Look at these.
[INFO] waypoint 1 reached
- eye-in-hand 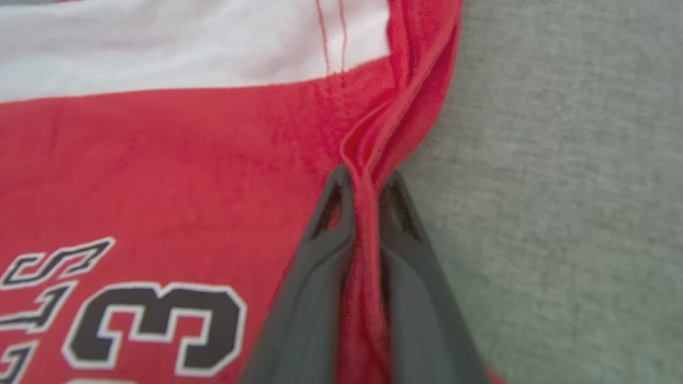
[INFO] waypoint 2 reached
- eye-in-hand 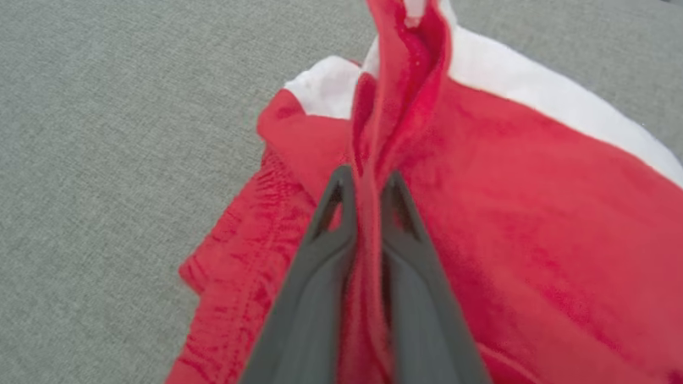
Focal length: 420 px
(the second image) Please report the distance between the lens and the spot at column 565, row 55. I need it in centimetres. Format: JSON {"result_cm": 19.1}
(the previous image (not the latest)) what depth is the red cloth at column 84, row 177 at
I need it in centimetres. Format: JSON {"result_cm": 11.5}
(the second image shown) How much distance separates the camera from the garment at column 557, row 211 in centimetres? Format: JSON {"result_cm": 11.4}
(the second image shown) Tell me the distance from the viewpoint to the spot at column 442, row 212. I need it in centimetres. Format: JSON {"result_cm": 11.6}
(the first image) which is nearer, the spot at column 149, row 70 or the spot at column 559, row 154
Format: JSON {"result": "spot at column 559, row 154"}
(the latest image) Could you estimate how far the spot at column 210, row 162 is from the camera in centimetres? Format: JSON {"result_cm": 18.6}
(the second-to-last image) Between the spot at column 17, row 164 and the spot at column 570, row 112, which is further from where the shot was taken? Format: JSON {"result": "spot at column 17, row 164"}
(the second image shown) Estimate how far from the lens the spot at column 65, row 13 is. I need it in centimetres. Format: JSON {"result_cm": 24.5}
